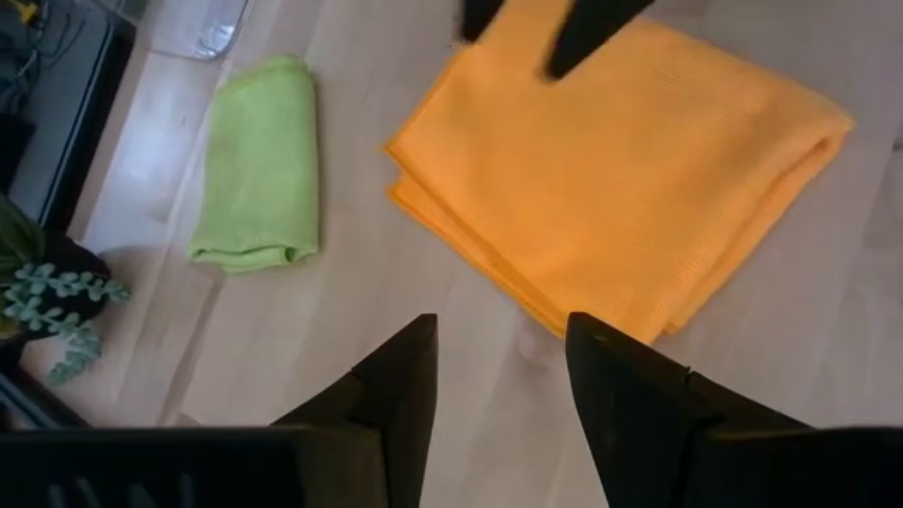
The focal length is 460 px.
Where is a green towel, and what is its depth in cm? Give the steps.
Location: (258, 225)
Edge pixels: (253, 68), (253, 270)
Span in the image = 270 - 68 = 202 px
Physical span ~ 15.8 cm
Depth = focal length * physical span / span in the image = 460 * 15.8 / 202 = 36.0 cm
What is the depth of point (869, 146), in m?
0.212
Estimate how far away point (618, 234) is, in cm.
24.7
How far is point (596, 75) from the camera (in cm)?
26.5
